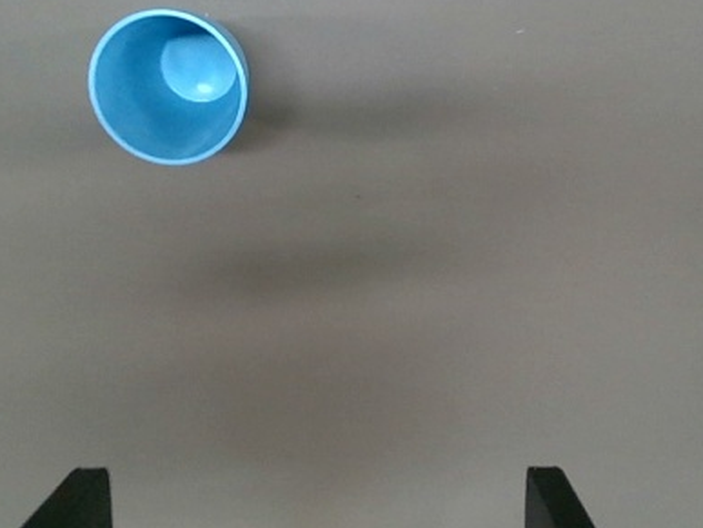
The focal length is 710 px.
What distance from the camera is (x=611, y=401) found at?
1.871ft

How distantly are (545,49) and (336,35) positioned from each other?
0.138 m

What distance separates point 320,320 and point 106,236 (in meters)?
0.162

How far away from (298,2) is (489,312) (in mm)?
262

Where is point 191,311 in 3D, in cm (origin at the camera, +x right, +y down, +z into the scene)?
(-11.5, 3.3, 51.5)

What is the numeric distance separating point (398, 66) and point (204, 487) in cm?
36.5

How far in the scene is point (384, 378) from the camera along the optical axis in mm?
548

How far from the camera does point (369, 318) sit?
526 mm

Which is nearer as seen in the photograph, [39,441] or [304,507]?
[39,441]

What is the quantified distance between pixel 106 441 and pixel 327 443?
6.75 inches

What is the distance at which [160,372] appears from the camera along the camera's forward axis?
535 mm

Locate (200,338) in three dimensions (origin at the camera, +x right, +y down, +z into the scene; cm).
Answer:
(-11.1, 5.4, 52.4)

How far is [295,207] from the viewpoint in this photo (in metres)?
0.487

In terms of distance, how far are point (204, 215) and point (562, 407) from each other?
31.9 centimetres

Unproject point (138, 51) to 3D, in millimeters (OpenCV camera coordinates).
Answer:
(-125, -125, 408)

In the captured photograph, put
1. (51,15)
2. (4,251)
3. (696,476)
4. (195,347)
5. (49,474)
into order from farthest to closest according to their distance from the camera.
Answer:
(696,476), (49,474), (195,347), (4,251), (51,15)

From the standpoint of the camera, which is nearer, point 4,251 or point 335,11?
point 335,11

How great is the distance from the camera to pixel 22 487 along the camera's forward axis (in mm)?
569

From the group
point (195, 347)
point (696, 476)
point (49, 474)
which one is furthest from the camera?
point (696, 476)

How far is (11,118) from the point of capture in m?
0.451

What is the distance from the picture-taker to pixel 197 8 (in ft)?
1.410

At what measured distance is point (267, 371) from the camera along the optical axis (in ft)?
1.769
